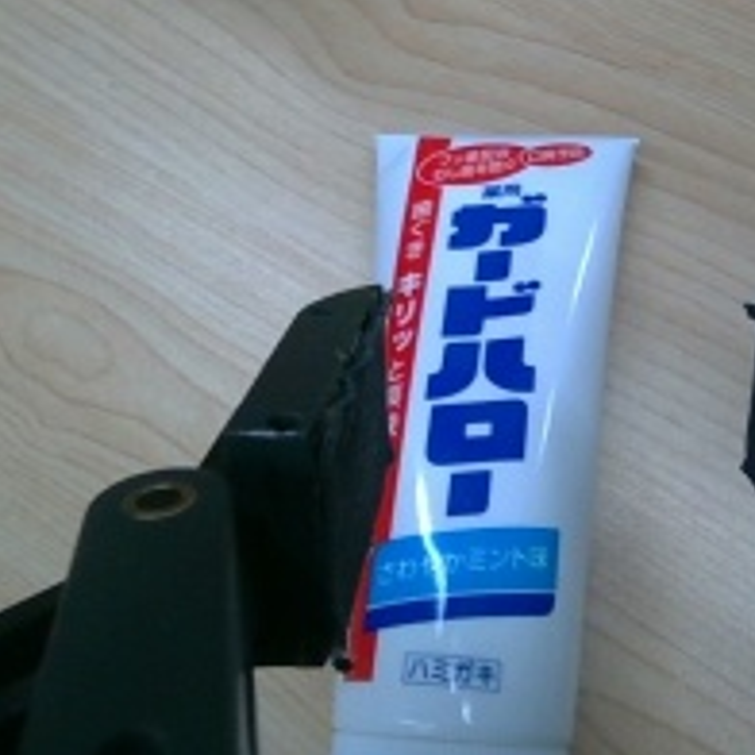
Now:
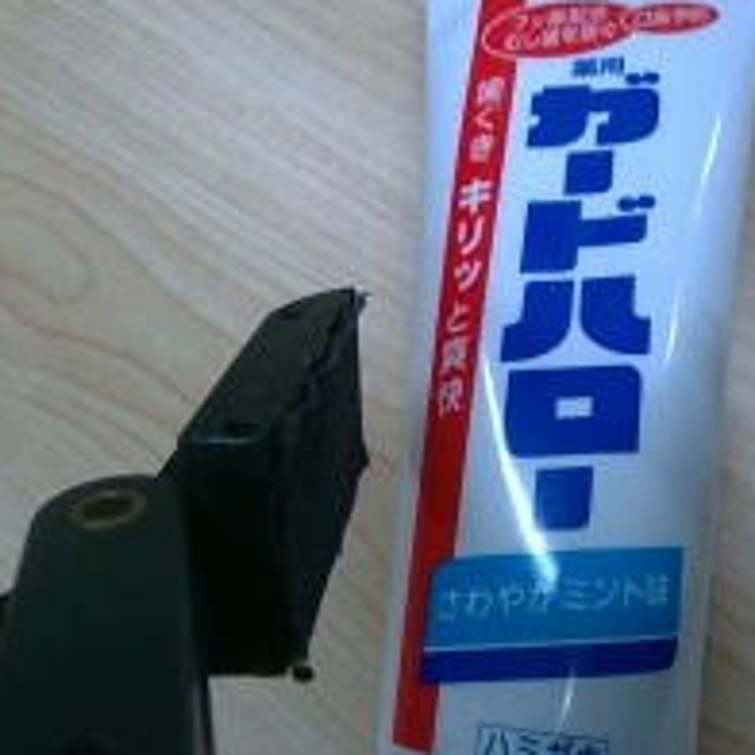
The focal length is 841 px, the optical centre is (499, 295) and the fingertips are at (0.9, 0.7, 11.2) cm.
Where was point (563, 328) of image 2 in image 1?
[471, 375]
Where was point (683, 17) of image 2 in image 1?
[565, 154]
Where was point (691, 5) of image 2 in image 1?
[571, 146]
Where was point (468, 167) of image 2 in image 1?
[404, 264]
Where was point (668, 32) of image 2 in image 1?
[554, 165]
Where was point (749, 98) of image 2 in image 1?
[616, 211]
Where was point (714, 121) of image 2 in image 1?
[590, 228]
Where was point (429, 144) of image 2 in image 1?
[377, 248]
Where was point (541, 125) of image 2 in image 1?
[459, 233]
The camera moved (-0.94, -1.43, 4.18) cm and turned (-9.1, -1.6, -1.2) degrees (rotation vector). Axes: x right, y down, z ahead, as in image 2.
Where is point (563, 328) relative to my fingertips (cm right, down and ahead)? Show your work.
In image 1: (471, 375)
Lens distortion: small
With the camera's turn undone = (471, 375) rotated by (9.1, 1.6, 1.2) degrees = (494, 241)
Disparity in y = 241 - 328 = -87 px
Pixels from centre = 241 - 295 = -54 px
Depth = (focal length × move down - pixels from centre × move ahead) / disparity = (841 × (-1.43) - (-54) × 4.18) / (-87) = (-1202.63 - (-225.72)) / (-87) = -976.91 / (-87) = 11.2 cm
Right of the camera = (x - centre x) × depth / focal length = (563 - 499) × 11.2 / 841 = 0.9 cm
Down from the camera = (y - centre y) × depth / focal length = (328 - 295) × 11.2 / 841 = 0.4 cm
Offset = (right, down, depth) - fingertips = (0.9, 0.4, 11.2) - (0.9, 0.7, 11.2) = (0.0, -0.3, 0.0) cm
Is that point where the fingertips would close? yes
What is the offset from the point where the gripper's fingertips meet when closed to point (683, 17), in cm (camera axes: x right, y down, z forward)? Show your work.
In image 1: (565, 154)
Lens distortion: small
With the camera's turn undone = (565, 154) rotated by (9.1, 1.6, 1.2) degrees = (596, 13)
Disparity in x = 596 - 683 = -87 px
Pixels from centre = 596 - 499 = 97 px
Depth = (focal length × move right - pixels from centre × move ahead) / disparity = (841 × (-0.94) - 97 × 4.18) / (-87) = (-790.54 - 405.46) / (-87) = -1196 / (-87) = 13.7 cm
Right of the camera = (x - centre x) × depth / focal length = (683 - 499) × 13.7 / 841 = 3.0 cm
Down from the camera = (y - centre y) × depth / focal length = (17 - 295) × 13.7 / 841 = -4.5 cm
Offset = (right, down, depth) - fingertips = (3.0, -4.5, 13.7) - (0.9, 0.7, 11.2) = (2.1, -5.2, 2.5) cm
Is that point where the fingertips would close? no
